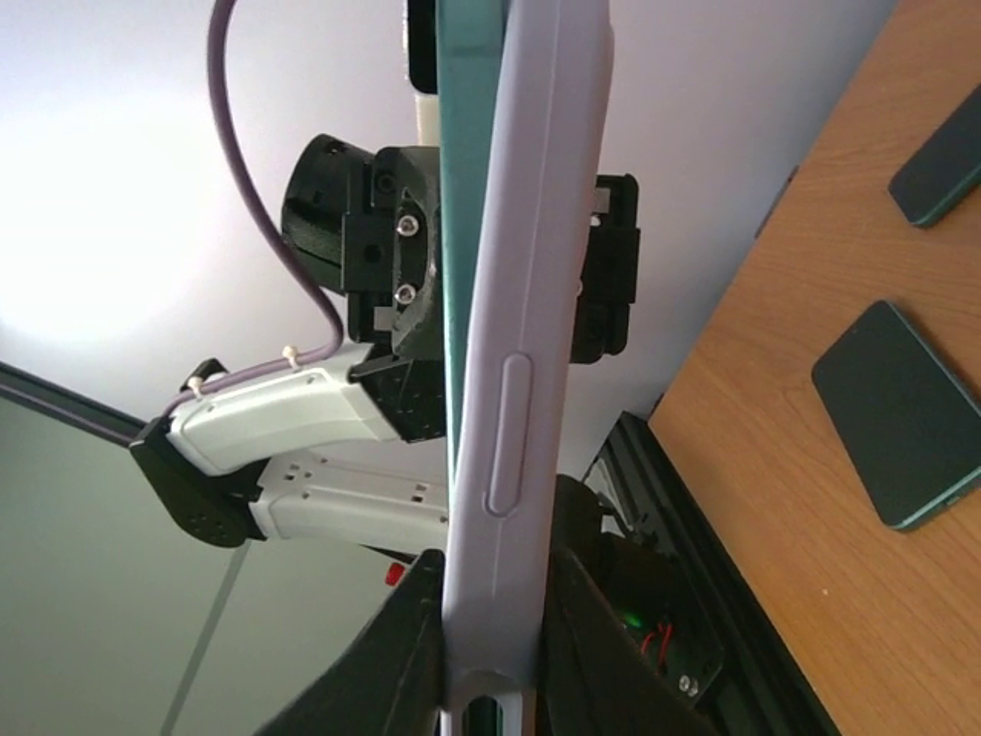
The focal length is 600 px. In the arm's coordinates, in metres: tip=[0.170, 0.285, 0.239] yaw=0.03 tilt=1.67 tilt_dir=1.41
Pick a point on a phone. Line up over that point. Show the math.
Phone: at (905, 414)
Where the gripper would land: right of the picture
Error right in the picture ≈ 0.053 m (measured in the arm's xy plane; from this camera angle, the point appears left of the landing spot)
Error up in the picture ≈ 0.227 m
Picture right, in the arm's axes = (cos(yaw), sin(yaw)) = (cos(0.03), sin(0.03)) = (1.000, 0.030)
Picture up, in the arm's axes = (-sin(yaw), cos(yaw)) = (-0.030, 1.000)
Move = error right × picture right + error up × picture up = 0.053 × (1.000, 0.030) + 0.227 × (-0.030, 1.000) = (0.046, 0.229) m
Goal = tip + move = (0.170, 0.285) + (0.046, 0.229) = (0.216, 0.514) m
Length of the move = √(0.046² + 0.229²) = 0.234 m
Lined up already (within 0.02 m)? 0.234 ≥ 0.02, so no
